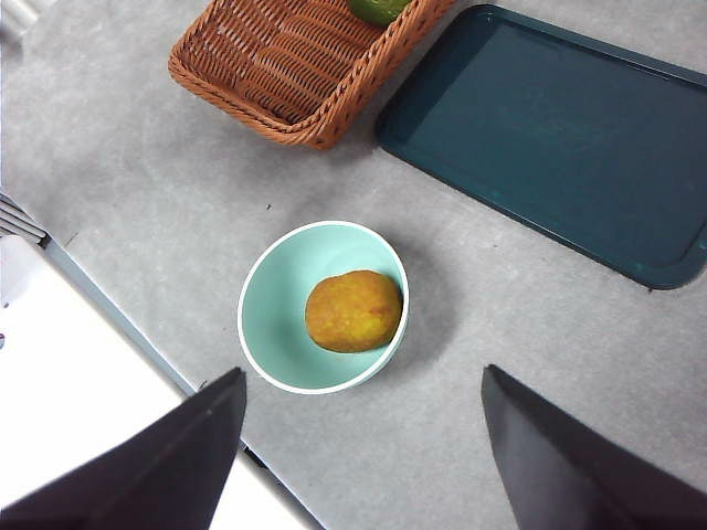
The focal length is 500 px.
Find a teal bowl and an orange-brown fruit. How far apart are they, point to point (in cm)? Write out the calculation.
Teal bowl: pixel (263, 321), depth ~ 35.7 cm
Orange-brown fruit: pixel (355, 313), depth ~ 32.6 cm
Gap across the image ~ 6.7 cm
Depth gap = 35.7 - 32.6 = 3.1 cm
Distance = sqrt(gap across the image**2 + depth gap**2) = sqrt(6.7**2 + 3.1**2) = 7.4 cm
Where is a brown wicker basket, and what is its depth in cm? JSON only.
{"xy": [299, 60], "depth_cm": 48.1}
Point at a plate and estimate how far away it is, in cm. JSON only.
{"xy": [552, 133], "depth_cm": 38.3}
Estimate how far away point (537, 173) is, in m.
0.374
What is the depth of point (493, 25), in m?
0.436
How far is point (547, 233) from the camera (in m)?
0.353
